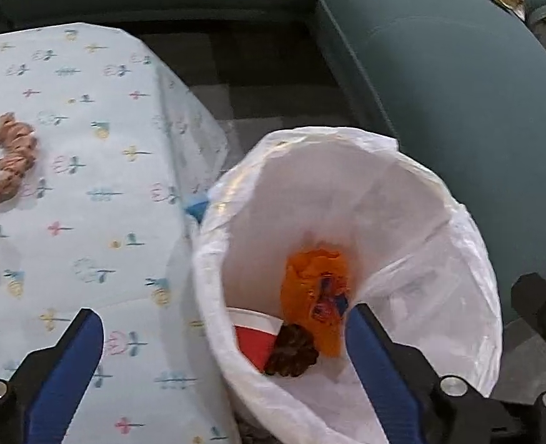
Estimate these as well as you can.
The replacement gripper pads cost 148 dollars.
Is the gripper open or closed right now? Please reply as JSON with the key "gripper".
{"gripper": "open"}
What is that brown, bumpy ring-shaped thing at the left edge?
It looks like a brown scrunchie, partly cut off by the edge of the photo.
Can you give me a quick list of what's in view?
Patterned cloth, lined bin, discarded items, brown scrunchie-like ring, gripper fingers
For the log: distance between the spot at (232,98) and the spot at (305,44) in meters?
0.352 m
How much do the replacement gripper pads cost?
148 dollars
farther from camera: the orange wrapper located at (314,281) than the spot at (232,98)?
No
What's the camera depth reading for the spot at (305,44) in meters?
1.088 m
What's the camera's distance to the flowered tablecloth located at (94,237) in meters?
0.237 m
